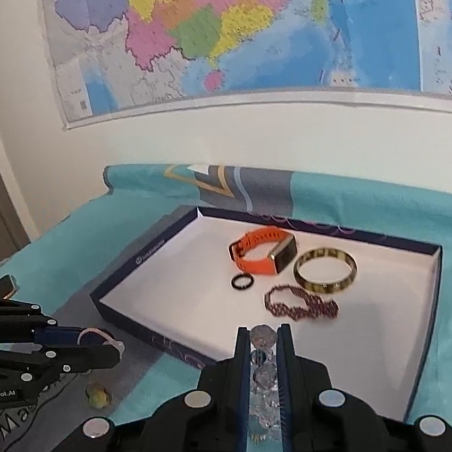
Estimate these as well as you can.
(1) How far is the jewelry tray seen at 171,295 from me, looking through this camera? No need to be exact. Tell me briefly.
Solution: Roughly 0.32 m from the viewpoint.
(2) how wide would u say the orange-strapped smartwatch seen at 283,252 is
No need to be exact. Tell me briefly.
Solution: Something like 0.06 m.
